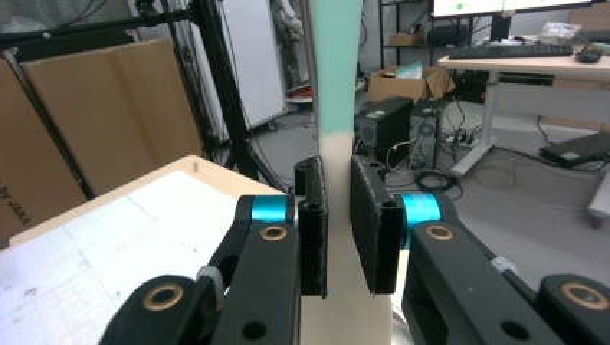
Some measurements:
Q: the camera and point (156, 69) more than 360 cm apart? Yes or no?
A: no
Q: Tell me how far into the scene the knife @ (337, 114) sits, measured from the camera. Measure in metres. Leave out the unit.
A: 0.100
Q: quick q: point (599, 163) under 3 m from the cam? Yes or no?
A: yes
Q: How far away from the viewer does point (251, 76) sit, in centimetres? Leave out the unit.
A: 239.7
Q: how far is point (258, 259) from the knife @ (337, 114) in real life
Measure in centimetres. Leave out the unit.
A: 5.7
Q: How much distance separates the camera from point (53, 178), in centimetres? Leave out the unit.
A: 172.6
